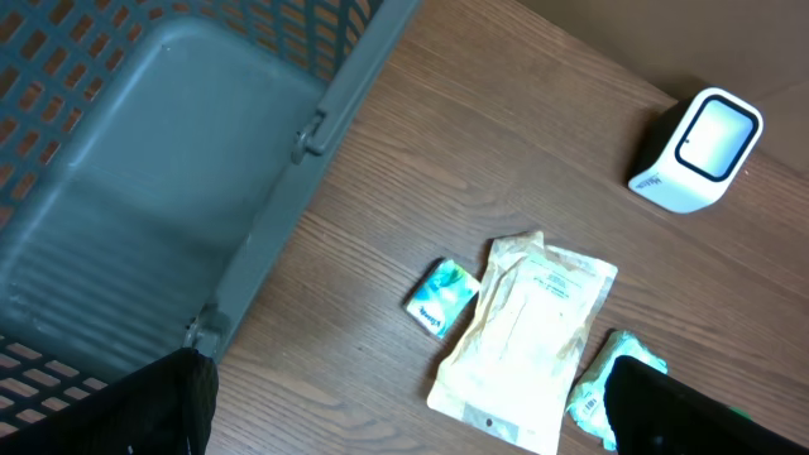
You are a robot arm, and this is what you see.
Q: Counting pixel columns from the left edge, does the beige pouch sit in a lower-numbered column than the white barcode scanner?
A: yes
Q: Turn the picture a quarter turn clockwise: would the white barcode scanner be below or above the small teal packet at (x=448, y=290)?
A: below
